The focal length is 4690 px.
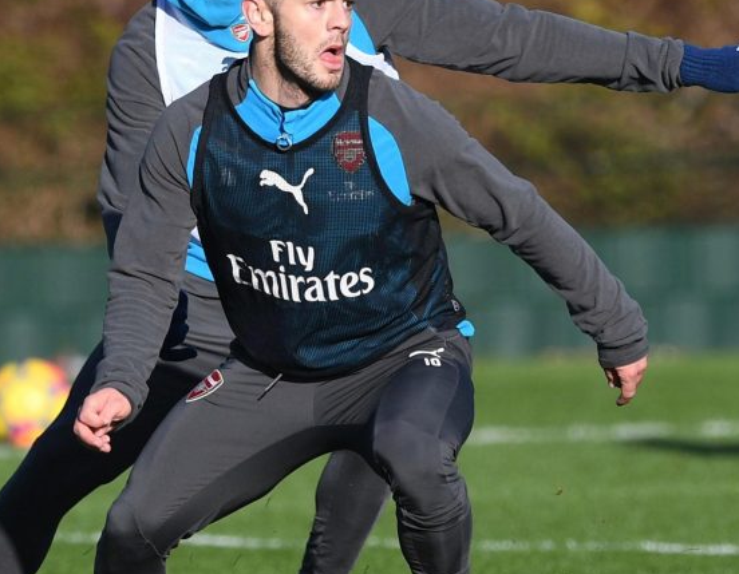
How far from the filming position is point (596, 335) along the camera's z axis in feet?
38.5

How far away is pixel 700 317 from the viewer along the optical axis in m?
42.3

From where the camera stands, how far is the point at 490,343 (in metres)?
41.9

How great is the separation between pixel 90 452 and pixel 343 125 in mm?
1842

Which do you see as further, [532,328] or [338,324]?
[532,328]

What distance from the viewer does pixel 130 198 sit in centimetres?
1181

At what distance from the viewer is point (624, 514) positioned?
22.3 metres

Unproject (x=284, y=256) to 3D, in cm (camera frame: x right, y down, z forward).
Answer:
(-21, -8, 1163)

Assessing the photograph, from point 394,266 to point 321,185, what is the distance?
0.40 metres

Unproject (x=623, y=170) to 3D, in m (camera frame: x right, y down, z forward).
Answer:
(2.35, -1.08, 43.42)

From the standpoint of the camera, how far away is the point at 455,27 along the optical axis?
12.8 meters

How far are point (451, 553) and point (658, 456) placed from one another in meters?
15.4

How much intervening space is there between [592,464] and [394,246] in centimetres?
1501

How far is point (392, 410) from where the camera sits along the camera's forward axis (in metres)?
11.6

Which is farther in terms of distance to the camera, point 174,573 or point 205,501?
point 174,573

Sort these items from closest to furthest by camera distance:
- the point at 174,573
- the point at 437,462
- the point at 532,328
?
the point at 437,462, the point at 174,573, the point at 532,328

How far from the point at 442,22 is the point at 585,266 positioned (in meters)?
1.37

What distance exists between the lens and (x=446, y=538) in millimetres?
11677

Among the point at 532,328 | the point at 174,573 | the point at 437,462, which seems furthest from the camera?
the point at 532,328

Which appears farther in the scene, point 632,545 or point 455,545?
point 632,545

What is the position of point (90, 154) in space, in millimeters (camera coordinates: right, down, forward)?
(-2590, -1230, 43500)

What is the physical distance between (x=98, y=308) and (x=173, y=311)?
1154 inches

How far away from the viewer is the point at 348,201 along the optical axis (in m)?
11.5
